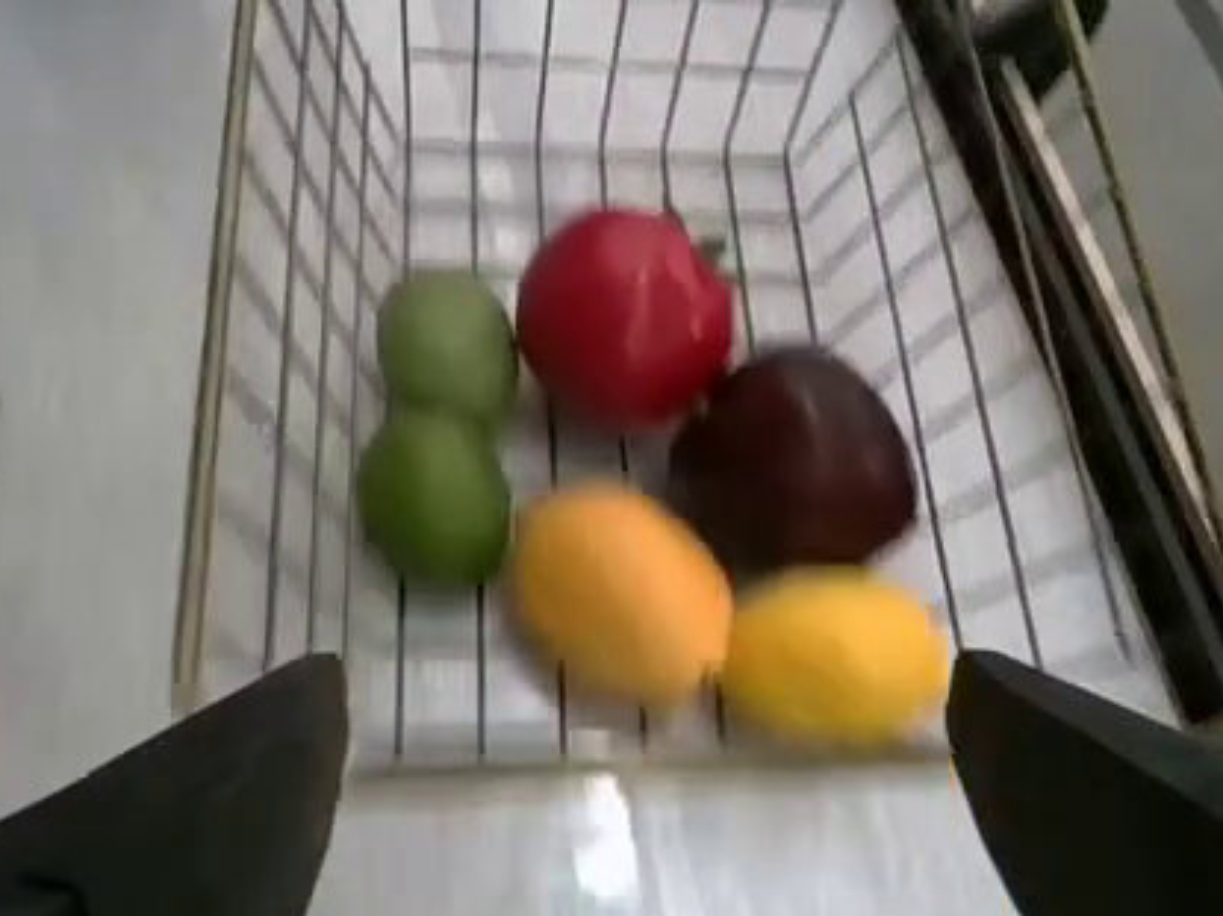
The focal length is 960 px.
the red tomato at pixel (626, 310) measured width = 6.8 cm
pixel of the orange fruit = (617, 590)
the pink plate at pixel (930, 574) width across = no pink plate visible
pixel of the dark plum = (797, 458)
